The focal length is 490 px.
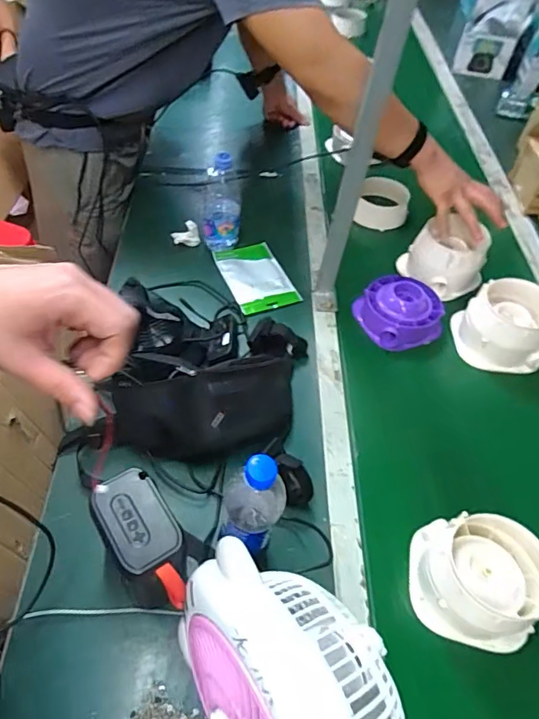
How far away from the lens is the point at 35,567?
0.590m

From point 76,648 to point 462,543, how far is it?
483mm

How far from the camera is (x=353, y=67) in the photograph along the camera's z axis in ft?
2.593

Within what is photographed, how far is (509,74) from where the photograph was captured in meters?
1.486

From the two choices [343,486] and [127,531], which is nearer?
[127,531]

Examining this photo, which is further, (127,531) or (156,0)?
(156,0)

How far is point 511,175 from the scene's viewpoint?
1202 mm

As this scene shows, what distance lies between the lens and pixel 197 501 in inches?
26.70

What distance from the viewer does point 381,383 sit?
0.999 m

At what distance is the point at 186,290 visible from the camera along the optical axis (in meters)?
0.917

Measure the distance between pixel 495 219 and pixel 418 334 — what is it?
0.769 ft

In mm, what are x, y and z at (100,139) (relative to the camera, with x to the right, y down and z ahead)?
(-363, -469, 1011)

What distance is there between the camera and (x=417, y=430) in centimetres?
96.7

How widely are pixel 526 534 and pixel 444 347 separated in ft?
1.239

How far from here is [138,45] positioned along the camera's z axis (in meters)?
0.867

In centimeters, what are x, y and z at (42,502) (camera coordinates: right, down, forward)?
(-32.2, 20.3, 65.2)

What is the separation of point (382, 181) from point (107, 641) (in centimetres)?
103.6

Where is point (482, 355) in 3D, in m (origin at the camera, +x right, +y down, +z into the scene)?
(0.348, -0.005, 0.887)

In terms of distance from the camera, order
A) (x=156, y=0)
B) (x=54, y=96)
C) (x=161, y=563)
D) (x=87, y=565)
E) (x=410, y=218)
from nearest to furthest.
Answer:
(x=161, y=563)
(x=87, y=565)
(x=156, y=0)
(x=54, y=96)
(x=410, y=218)

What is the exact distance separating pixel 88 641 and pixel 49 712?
0.250ft

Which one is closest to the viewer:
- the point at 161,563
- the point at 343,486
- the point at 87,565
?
the point at 161,563

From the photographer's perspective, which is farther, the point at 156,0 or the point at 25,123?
the point at 25,123

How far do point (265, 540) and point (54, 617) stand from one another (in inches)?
10.68
